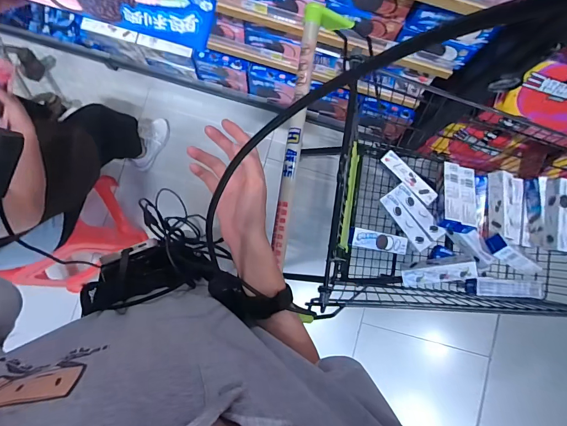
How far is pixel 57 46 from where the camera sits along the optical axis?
4.878 feet

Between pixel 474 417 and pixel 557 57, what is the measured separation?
158.6 cm

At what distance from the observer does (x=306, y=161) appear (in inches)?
62.50

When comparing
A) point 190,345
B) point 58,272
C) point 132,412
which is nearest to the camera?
point 132,412

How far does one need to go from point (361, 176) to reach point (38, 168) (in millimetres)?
928

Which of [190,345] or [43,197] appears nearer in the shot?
[190,345]

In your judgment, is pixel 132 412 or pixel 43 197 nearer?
pixel 132 412

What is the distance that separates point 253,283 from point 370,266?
0.78m

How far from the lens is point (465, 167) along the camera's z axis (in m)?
1.14

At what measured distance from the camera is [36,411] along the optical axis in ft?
0.62

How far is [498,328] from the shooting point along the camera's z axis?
1538mm

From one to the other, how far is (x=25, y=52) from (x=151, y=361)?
1.79 m

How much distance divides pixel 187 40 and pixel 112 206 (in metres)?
1.18

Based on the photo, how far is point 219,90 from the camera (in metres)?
1.50

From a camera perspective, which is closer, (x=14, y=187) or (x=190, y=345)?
(x=190, y=345)

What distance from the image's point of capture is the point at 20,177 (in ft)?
2.48

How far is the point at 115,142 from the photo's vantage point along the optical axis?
4.020ft

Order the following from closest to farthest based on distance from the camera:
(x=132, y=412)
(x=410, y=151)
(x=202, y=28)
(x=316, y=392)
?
(x=132, y=412), (x=316, y=392), (x=202, y=28), (x=410, y=151)

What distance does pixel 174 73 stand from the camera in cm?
145.9

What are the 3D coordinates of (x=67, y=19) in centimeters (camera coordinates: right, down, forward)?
(-89.5, -80.2, 144.2)

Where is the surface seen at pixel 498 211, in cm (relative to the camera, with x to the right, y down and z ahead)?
(67.8, -0.6, 108.8)

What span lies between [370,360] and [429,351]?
31.0cm

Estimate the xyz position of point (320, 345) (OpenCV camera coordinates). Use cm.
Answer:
(17.8, 63.3, 164.4)
